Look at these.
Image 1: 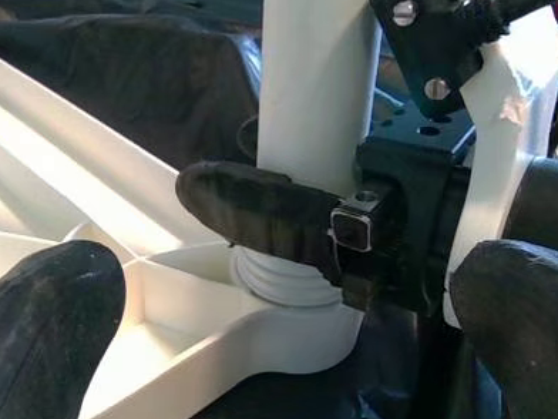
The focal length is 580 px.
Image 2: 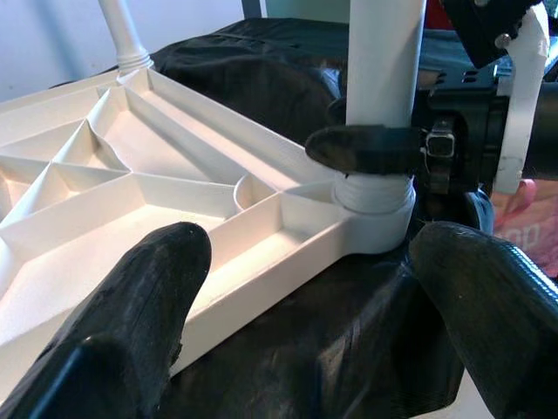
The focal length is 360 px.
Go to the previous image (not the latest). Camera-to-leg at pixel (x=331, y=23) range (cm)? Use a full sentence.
Along the camera's viewing axis, the leg at pixel (x=331, y=23) is 16.6 centimetres out.

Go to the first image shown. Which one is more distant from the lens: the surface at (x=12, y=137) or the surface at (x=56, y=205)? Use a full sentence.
Depth comparison of the surface at (x=12, y=137) and the surface at (x=56, y=205): the farther is the surface at (x=12, y=137).

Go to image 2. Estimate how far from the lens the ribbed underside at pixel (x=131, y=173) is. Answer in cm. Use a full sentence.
From where the picture was taken, the ribbed underside at pixel (x=131, y=173) is about 27.3 centimetres away.

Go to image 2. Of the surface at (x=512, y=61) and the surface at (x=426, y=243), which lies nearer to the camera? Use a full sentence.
Looking at the surface at (x=512, y=61) and the surface at (x=426, y=243), what sits nearer the lens is the surface at (x=426, y=243).

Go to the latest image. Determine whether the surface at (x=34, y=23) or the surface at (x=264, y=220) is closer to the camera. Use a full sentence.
Out of the surface at (x=34, y=23) and the surface at (x=264, y=220), closest to the camera is the surface at (x=264, y=220).

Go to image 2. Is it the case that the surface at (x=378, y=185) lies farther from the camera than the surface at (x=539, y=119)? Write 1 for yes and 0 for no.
1

